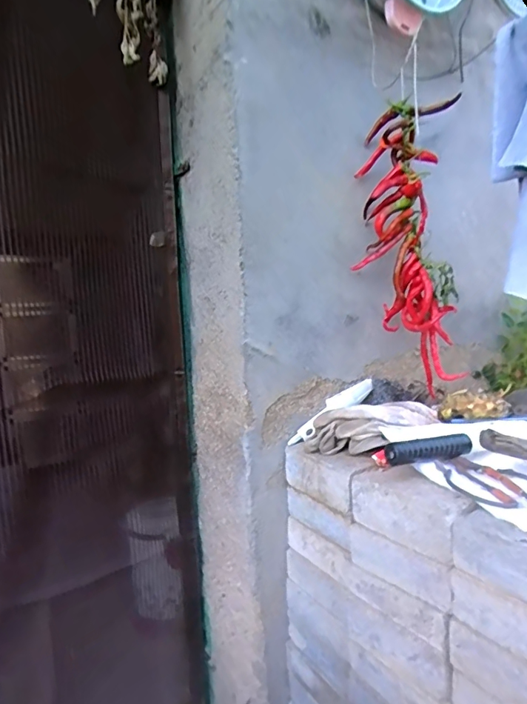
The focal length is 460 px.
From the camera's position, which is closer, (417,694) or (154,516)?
(417,694)

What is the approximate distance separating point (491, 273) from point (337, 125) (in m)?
0.466

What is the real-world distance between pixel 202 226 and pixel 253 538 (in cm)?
51.7

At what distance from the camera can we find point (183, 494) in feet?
2.979

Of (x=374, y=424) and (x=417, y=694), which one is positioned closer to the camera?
(x=417, y=694)

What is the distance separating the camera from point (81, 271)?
2518 millimetres

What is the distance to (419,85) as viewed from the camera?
833mm

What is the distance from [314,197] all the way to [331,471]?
43.3 centimetres

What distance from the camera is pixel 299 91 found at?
27.79 inches

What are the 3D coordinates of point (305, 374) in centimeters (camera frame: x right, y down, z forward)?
(6.8, 3.7, 74.4)

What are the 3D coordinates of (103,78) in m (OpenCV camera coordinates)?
(-0.229, -0.390, 0.651)

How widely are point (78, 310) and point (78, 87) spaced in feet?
7.026

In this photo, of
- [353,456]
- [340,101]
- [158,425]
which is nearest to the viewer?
[353,456]

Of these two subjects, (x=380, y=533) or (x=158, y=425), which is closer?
(x=380, y=533)

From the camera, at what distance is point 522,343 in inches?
40.61

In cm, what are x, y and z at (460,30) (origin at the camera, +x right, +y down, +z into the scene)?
(38.4, -62.9, 89.2)

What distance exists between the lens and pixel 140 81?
741 millimetres

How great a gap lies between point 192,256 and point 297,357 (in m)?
0.285

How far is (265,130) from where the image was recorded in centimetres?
67.8

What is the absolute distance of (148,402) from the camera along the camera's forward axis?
0.820 meters

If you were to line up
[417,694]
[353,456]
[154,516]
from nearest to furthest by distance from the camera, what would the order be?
[417,694] → [353,456] → [154,516]

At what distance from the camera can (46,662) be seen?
2.315 ft

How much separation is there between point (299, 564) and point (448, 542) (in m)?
0.315
